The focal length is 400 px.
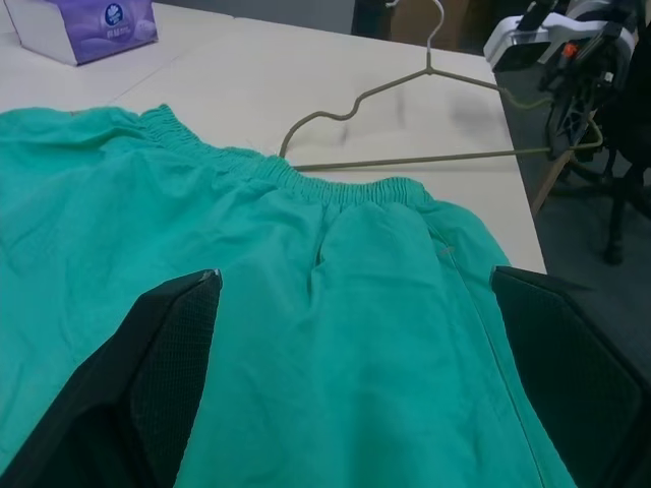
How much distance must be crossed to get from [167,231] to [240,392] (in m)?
0.12

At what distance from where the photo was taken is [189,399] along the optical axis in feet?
0.26

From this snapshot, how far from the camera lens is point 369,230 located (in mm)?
228

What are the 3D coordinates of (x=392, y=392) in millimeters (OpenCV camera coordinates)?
(28, 59, 161)

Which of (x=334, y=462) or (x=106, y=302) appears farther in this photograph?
(x=106, y=302)

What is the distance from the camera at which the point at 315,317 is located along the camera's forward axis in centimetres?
18.0

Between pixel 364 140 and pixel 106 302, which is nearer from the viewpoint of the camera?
pixel 106 302

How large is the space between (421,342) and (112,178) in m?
0.20

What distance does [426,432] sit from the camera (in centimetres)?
15.0

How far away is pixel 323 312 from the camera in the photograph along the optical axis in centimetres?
18.4

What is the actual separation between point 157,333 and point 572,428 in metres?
0.08

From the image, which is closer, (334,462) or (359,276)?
(334,462)

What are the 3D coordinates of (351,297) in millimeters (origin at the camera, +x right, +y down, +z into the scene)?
(14, 24, 193)

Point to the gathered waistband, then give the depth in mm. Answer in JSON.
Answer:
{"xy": [306, 183], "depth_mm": 264}

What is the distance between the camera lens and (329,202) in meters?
0.25

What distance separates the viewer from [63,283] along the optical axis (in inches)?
7.41

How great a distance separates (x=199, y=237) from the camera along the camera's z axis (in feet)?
0.72

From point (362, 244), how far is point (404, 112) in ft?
0.72
